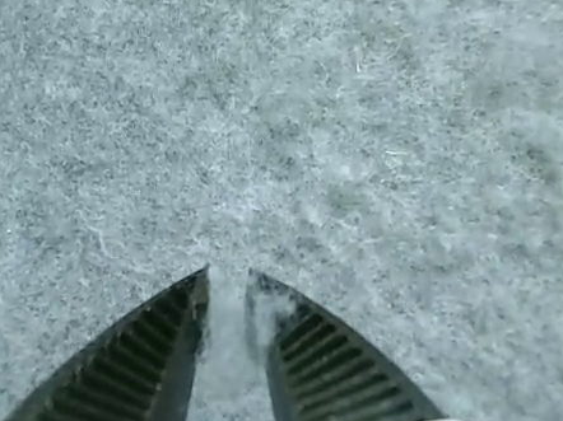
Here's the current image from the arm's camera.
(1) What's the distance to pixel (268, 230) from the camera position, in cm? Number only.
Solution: 15.9
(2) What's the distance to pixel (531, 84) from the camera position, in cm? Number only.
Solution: 16.1
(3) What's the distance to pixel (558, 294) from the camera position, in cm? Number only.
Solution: 15.2
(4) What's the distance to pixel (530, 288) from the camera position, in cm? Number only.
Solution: 15.2
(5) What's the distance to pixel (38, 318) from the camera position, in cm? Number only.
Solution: 16.2
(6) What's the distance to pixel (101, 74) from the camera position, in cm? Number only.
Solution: 17.2
